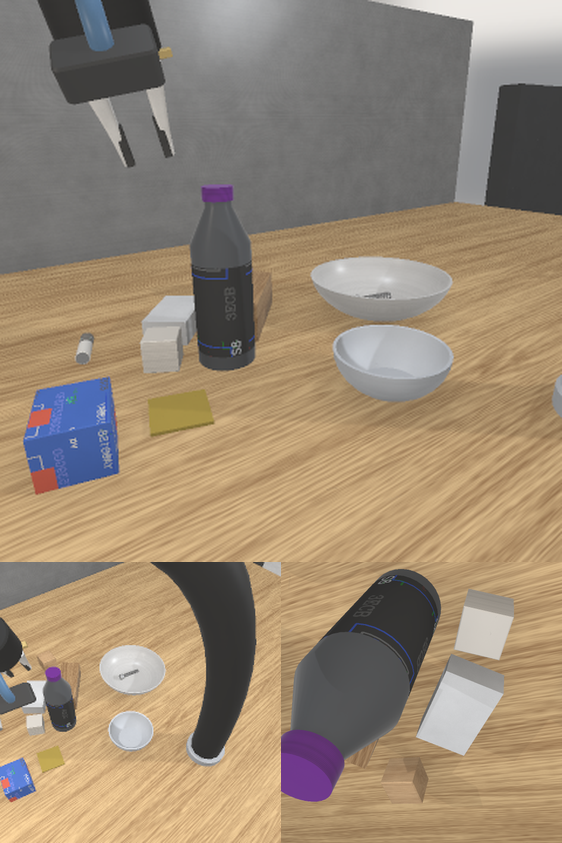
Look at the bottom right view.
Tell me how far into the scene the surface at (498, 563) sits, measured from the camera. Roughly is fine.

About 0.24 metres.

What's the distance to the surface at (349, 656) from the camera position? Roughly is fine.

It's about 0.16 metres away.

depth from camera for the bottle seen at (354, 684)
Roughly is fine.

Estimated at 0.15 metres.

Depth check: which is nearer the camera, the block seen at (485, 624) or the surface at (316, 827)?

Going with the block seen at (485, 624).

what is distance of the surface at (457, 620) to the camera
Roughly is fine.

The depth is 0.27 metres.

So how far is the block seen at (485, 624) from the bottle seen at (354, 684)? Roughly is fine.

Best guess: 0.12 metres.

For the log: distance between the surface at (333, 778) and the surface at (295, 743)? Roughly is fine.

0.02 metres

